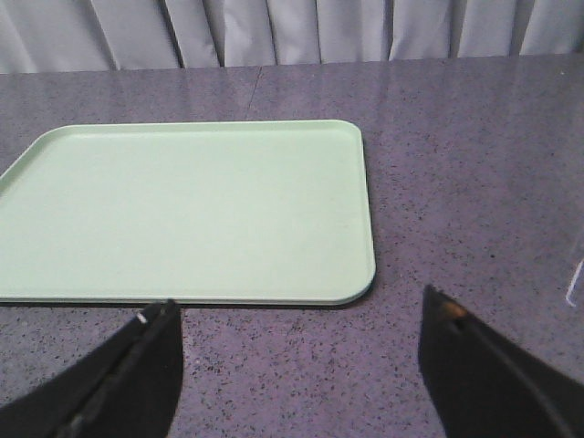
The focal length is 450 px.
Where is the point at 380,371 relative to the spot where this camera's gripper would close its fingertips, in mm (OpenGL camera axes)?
(55, -72, -171)

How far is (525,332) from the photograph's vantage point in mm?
302

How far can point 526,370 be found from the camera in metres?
0.08

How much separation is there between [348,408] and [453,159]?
291mm

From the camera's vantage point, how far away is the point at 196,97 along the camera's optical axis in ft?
2.05

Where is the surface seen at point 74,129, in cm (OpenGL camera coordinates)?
(-25.8, 9.5, -54.5)

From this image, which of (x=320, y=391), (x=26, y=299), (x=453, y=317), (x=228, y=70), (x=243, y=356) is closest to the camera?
(x=453, y=317)

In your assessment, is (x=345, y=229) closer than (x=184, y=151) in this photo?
Yes

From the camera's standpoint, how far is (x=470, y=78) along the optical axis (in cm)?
61.5

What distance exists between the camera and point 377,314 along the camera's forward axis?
1.053 feet

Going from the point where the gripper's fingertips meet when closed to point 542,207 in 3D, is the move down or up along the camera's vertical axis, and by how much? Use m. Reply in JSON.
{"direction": "up", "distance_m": 0.033}

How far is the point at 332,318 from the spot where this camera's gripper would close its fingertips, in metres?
0.21

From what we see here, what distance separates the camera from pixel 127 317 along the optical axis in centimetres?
33.3

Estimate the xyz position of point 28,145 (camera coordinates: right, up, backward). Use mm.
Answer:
(-313, 76, -545)

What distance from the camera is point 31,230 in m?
0.41

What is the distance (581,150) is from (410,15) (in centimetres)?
30.4

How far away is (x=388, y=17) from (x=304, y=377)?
1.778 ft

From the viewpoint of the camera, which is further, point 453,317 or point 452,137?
point 452,137

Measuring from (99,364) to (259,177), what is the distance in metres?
0.38

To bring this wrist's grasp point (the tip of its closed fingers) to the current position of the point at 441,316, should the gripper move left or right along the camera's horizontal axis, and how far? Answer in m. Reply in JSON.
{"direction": "right", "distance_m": 0.030}

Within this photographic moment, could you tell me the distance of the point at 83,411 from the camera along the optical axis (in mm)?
69

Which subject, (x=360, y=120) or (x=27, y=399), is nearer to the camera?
(x=27, y=399)

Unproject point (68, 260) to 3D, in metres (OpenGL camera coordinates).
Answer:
(-0.184, -0.044, -0.379)

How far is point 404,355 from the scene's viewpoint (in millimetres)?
295

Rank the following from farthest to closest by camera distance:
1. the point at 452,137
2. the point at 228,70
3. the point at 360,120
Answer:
the point at 228,70, the point at 360,120, the point at 452,137

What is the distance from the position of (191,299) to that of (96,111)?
388mm

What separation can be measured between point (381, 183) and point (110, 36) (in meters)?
0.49
